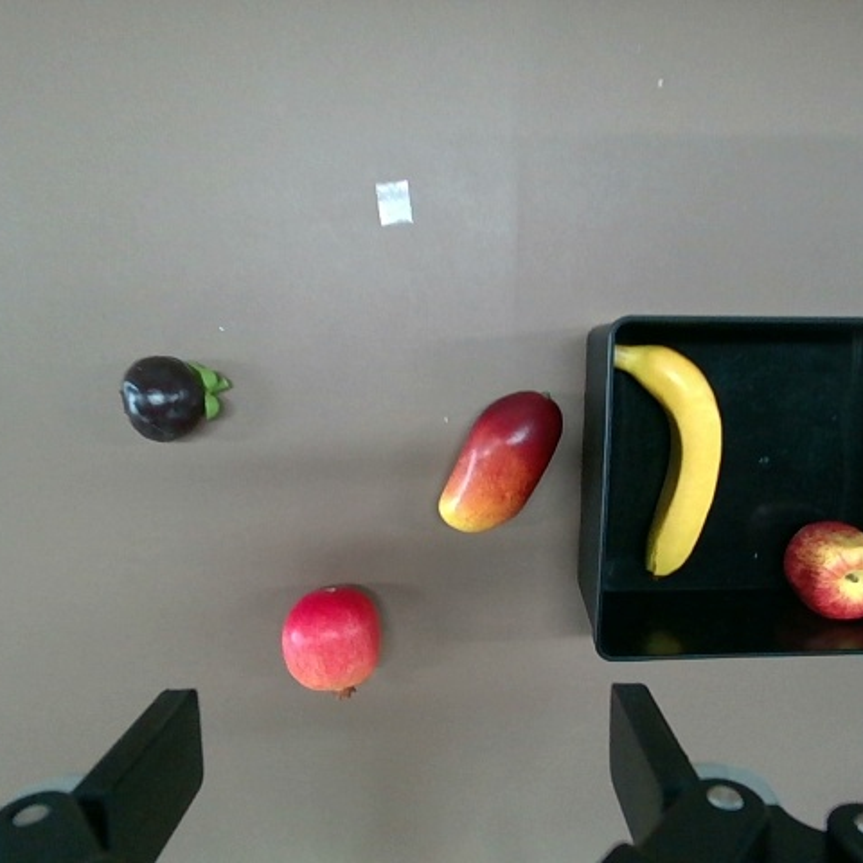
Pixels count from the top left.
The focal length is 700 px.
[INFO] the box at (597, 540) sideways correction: Right 4.3 in.
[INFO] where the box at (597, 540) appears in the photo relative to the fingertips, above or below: Above.
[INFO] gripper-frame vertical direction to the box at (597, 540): Down.
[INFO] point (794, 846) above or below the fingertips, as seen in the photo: Below.
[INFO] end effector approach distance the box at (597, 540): 12.4 in.
